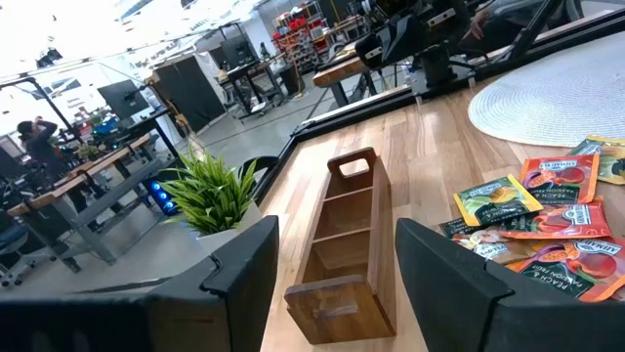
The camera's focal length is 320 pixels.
Input: Measured from the camera, is the plant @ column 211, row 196 closer or farther than the wooden box @ column 339, row 297?
Output: farther
Input: Which direction, right or left, gets the yellow-green tea packet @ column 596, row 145 over to the plant?
Output: left
Input: In terms of the image's left and right, which way does the wooden box @ column 339, row 297 go to reach the plant?
Output: left
